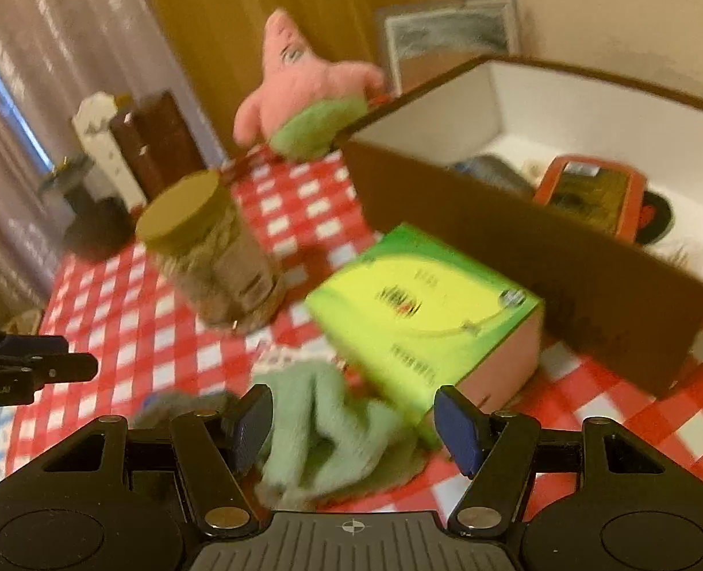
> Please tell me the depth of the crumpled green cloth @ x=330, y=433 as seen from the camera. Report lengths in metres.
Approximately 0.241 m.
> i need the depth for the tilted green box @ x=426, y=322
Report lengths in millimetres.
I'd say 245 mm.
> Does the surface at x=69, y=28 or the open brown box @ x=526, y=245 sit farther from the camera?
The surface at x=69, y=28, it's more distant.
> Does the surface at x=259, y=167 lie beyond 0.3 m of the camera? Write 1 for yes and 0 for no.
1
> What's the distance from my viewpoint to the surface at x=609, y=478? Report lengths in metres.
Maybe 0.066 m.
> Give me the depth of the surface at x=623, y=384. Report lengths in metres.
It's roughly 0.255 m from the lens.
